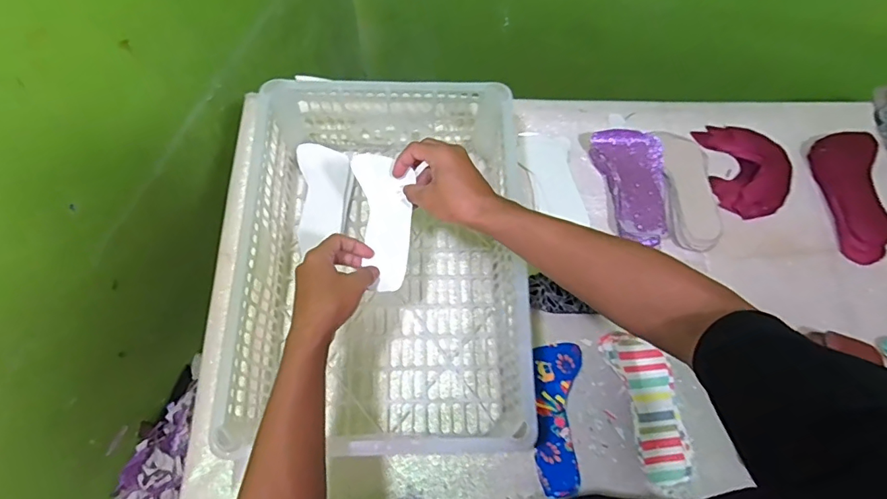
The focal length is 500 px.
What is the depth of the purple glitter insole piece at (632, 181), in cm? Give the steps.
Edges: (626, 129), (632, 240)
Physical size ≈ 16.3 cm
Size in pixels = √((632 − 626)² + (240 − 129)²) = 111 px
Distance from the camera = focal length × physical size ÷ size in pixels = 500 × 16.3 ÷ 111 = 73.4 cm
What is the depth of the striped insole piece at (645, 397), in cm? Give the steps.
Edges: (625, 332), (680, 484)
Physical size ≈ 20.2 cm
Size in pixels = √((680 − 625)² + (484 − 332)²) = 162 px
Distance from the camera = focal length × physical size ÷ size in pixels = 500 × 20.2 ÷ 162 = 62.3 cm
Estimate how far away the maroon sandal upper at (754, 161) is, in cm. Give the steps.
Edges: (691, 132), (781, 206)
Physical size ≈ 17.8 cm
Size in pixels = √((781 − 691)² + (206 − 132)²) = 117 px
Distance from the camera = focal length × physical size ÷ size in pixels = 500 × 17.8 ÷ 117 = 76.1 cm
